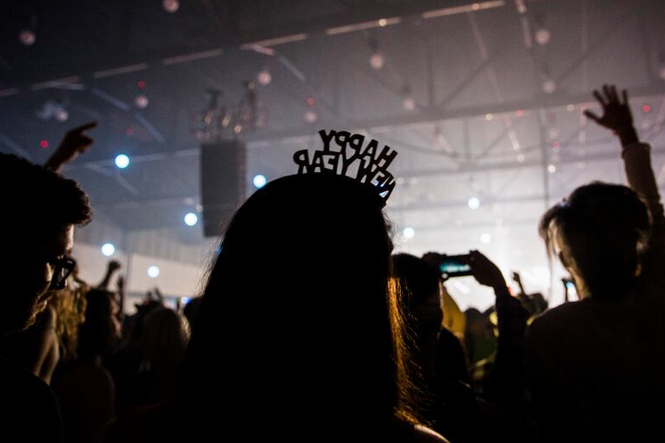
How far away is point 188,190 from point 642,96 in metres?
11.4

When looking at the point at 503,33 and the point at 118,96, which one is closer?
the point at 503,33

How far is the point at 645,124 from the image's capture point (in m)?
10.2

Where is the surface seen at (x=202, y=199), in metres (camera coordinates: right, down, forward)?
(-2.00, -0.33, 7.56)

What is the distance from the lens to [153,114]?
9886mm

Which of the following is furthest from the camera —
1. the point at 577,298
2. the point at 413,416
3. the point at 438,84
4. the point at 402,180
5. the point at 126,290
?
the point at 126,290

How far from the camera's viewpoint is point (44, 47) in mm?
7612

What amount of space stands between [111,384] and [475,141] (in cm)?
1023

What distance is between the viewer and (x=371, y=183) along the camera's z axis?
3.38 ft

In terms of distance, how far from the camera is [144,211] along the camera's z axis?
1707cm

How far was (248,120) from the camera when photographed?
8317 mm

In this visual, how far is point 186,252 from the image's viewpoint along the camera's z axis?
20.0 m

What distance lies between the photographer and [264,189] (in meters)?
0.86

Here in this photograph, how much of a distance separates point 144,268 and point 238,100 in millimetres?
10596

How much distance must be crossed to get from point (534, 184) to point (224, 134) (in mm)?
9817

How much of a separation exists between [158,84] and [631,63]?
803cm

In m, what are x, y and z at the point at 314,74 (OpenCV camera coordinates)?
(-0.31, -2.52, 8.40)

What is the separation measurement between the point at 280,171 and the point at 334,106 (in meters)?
4.65

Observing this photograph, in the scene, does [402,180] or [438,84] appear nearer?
[438,84]

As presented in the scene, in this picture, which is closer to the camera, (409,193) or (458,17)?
(458,17)

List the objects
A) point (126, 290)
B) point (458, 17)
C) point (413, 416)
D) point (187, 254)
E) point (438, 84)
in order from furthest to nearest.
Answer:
point (187, 254) → point (126, 290) → point (438, 84) → point (458, 17) → point (413, 416)

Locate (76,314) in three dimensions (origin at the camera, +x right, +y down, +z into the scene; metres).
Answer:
(-1.27, 0.46, 2.43)

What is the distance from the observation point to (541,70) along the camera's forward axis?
7.86m
